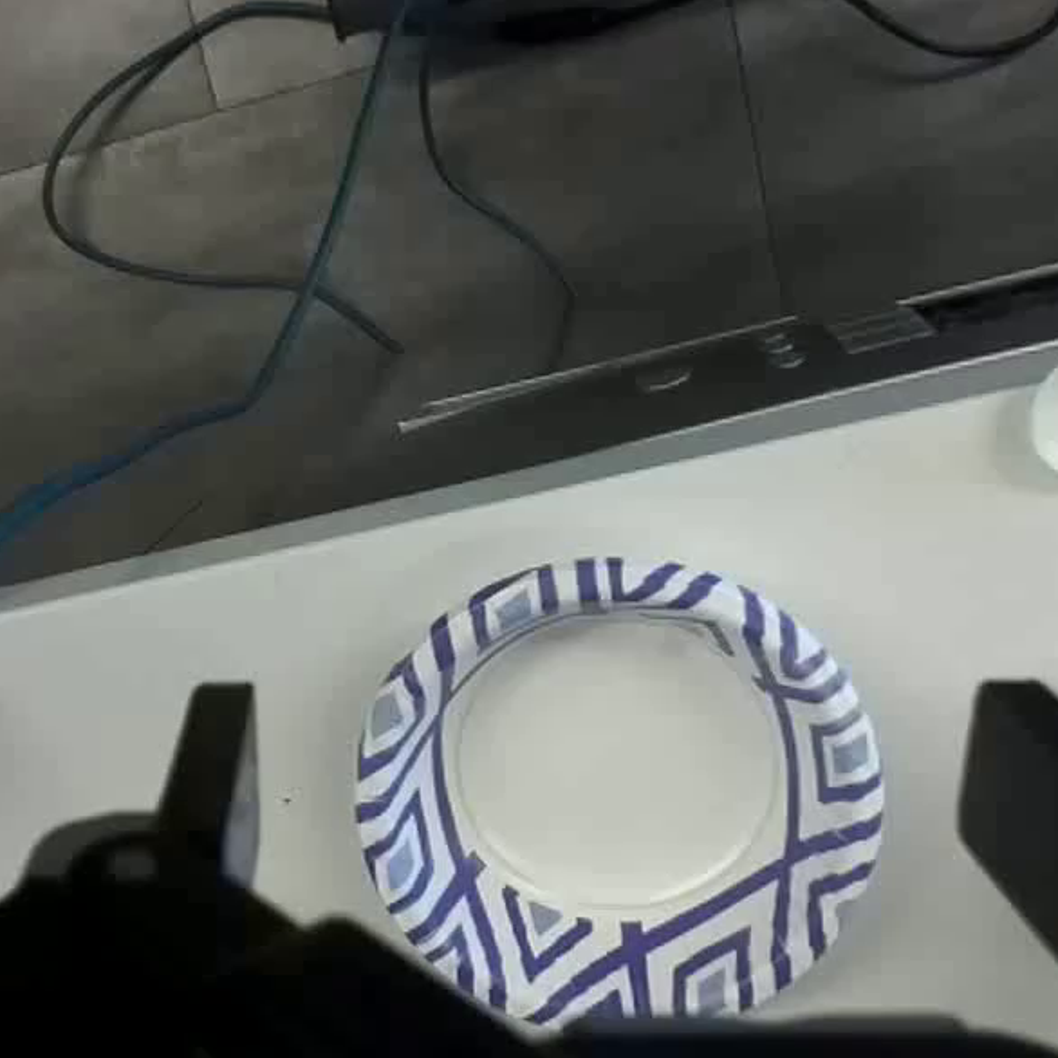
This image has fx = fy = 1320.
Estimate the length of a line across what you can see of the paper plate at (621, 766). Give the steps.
Actual size ~ 15.0 cm
Opposite edges: (355, 805), (880, 772)
Apparent size = sqrt((880 - 355)**2 + (805 - 772)**2) = 526 px
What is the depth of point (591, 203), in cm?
122.8
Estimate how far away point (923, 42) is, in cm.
115.2
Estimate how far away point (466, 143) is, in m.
1.23
